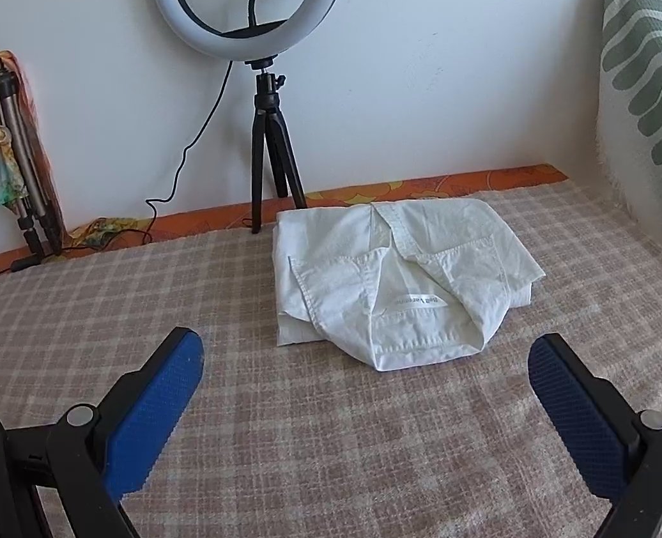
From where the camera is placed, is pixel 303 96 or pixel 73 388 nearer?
pixel 73 388

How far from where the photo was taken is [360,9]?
1.405ft

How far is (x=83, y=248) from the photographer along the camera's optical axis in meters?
0.537

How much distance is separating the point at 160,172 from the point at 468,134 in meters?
0.475

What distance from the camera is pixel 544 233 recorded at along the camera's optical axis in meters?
0.431

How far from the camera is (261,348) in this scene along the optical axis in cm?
34.9

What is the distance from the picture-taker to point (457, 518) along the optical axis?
206 millimetres

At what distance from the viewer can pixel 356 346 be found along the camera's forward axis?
13.33 inches

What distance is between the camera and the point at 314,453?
0.859 feet

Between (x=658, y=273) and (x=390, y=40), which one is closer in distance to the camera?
(x=658, y=273)

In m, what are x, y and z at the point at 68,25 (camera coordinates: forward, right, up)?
(0.382, -0.384, 0.323)

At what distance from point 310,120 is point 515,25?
0.339m

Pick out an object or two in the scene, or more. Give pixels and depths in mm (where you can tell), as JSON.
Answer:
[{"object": "checked bedspread", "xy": [335, 457], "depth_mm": 258}, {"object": "small white shirt", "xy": [399, 280], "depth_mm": 401}, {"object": "folded tripod", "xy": [22, 163]}]

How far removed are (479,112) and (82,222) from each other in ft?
2.216

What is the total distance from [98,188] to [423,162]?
0.522m

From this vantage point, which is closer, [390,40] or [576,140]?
[390,40]

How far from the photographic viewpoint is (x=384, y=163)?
0.571 m

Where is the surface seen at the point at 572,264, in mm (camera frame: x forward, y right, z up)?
(378, 266, -2)
